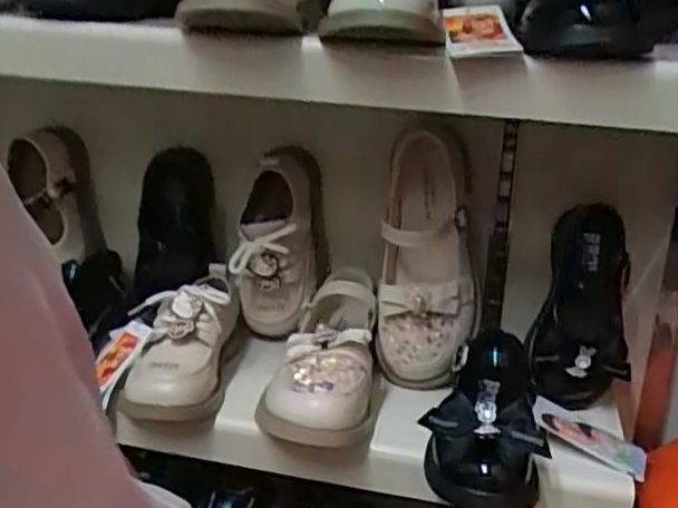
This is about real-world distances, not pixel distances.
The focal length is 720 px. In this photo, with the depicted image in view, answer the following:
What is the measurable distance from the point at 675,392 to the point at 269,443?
426 mm

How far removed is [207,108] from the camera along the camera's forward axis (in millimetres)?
667

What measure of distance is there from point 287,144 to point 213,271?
0.514ft

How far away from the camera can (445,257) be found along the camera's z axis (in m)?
0.693

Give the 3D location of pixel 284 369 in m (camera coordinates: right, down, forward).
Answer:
(-0.044, 0.094, 0.590)

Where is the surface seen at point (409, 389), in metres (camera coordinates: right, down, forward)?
(0.064, 0.122, 0.652)

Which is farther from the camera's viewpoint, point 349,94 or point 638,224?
point 638,224

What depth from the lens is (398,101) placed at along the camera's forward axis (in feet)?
1.543

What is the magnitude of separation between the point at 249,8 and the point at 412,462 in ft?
1.150

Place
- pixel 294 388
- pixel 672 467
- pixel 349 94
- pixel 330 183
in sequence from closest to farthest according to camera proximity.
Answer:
pixel 349 94
pixel 294 388
pixel 672 467
pixel 330 183

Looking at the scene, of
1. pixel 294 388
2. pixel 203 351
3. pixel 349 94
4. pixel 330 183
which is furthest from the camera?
pixel 330 183

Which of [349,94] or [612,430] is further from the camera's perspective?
[612,430]

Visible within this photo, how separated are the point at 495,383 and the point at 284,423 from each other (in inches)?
7.55

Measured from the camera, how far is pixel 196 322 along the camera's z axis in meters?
0.619

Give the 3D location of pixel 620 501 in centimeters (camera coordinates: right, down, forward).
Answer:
(20.3, 17.9, 52.2)

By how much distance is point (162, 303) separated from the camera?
64.4 cm

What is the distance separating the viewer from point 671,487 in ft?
2.122

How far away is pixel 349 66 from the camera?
485 mm

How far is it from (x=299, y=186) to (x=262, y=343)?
163 millimetres

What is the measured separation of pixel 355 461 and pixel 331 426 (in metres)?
0.059

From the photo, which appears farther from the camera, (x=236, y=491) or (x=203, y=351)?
(x=236, y=491)

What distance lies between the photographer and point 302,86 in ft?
1.669

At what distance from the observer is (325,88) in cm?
49.9
